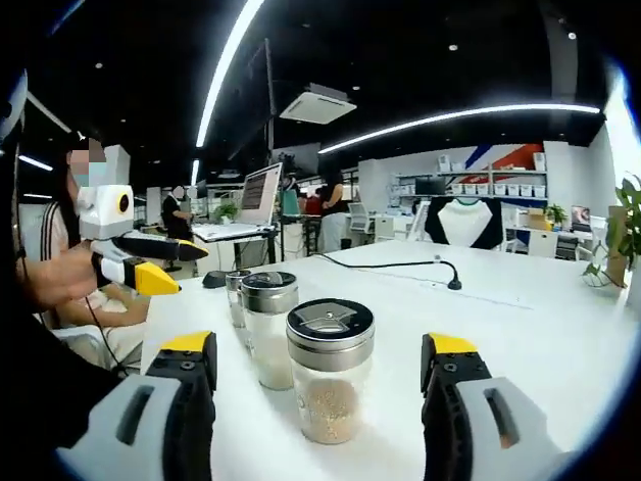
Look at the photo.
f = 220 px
(1) What's the straight distance from the point at (308, 108) over to the point at (409, 339)?
1) 1.28 metres
2) 3.45 metres
3) 2.10 metres
Solution: 2
(2) What's the straight distance from the point at (464, 181) over to the point at (261, 290)?
1) 1.64 metres
2) 5.47 metres
3) 3.00 metres
4) 0.90 metres
Solution: 2
(3) What's the straight distance from the point at (384, 146) over to the point at (182, 169)?
1) 5.85 metres
2) 8.98 metres
3) 13.78 metres
Solution: 1
(4) How far is the point at (261, 290) from where the picture was taken?
1) 0.26 metres
2) 0.39 metres
3) 0.12 metres
4) 0.18 metres
Solution: 4
(5) I want to know how far the point at (182, 169) is from the camera.
1) 5.09 metres
2) 17.25 metres
3) 9.37 metres
Solution: 1
